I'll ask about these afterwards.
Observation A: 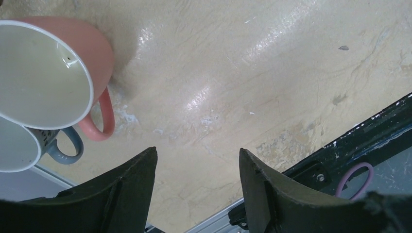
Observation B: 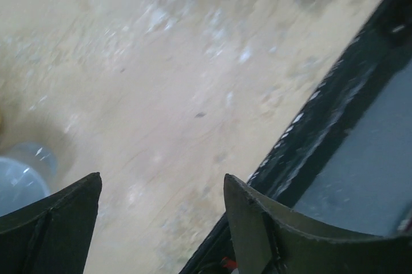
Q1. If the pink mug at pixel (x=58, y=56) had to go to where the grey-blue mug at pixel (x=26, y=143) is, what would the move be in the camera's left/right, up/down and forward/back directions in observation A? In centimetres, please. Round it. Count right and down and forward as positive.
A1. 0, 9, -4

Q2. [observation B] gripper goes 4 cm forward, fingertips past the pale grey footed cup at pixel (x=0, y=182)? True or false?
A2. false

